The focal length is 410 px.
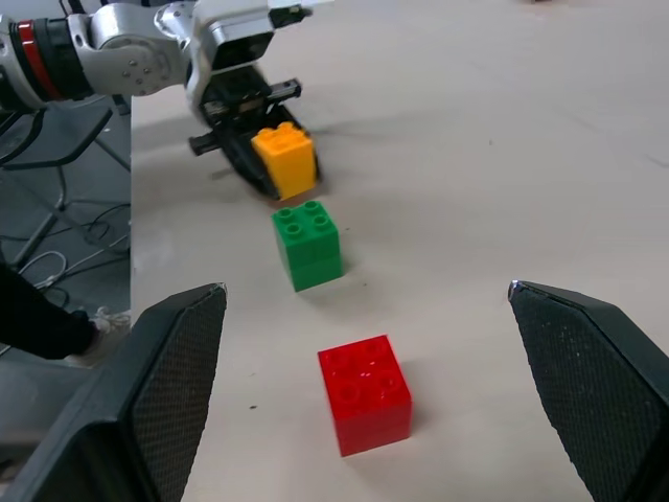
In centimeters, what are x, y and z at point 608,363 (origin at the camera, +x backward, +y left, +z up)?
(-6.7, -4.5, -1.8)

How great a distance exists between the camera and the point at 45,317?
0.891 meters

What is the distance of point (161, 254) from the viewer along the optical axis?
276 mm

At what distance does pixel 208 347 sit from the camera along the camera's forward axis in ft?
0.285

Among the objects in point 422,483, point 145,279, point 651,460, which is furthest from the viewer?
point 145,279

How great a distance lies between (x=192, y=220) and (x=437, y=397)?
8.13 inches

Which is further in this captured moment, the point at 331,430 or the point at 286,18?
the point at 286,18

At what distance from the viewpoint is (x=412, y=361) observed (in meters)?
0.199

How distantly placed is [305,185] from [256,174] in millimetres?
36

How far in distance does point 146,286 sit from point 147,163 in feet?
0.517

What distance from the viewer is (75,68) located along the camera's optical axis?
0.305m

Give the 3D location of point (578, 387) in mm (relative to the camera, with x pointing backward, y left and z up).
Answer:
(-75, -45, -25)

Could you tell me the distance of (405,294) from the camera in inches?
9.18

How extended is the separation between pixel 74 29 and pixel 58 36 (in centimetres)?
1.3

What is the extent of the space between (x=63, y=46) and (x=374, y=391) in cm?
32.2

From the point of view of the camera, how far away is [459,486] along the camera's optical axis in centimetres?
15.6

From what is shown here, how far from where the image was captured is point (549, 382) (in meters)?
0.085

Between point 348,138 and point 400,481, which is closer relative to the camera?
point 400,481

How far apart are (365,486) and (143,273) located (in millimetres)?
186

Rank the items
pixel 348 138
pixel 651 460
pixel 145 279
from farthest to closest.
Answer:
pixel 348 138 → pixel 145 279 → pixel 651 460

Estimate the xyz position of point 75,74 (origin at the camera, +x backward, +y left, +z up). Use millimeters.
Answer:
(-308, 190, 131)

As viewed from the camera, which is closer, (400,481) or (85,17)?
(400,481)

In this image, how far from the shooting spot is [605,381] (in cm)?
6.7
